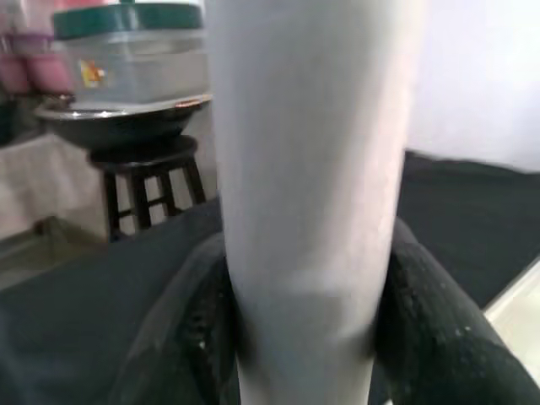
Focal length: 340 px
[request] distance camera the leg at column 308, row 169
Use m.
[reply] 0.053 m.
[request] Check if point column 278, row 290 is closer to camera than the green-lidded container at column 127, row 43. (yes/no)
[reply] Yes.
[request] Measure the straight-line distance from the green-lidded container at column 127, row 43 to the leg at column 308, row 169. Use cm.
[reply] 56.7 cm.
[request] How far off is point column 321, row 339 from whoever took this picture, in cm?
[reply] 6.5 cm.
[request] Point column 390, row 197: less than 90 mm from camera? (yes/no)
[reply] Yes.
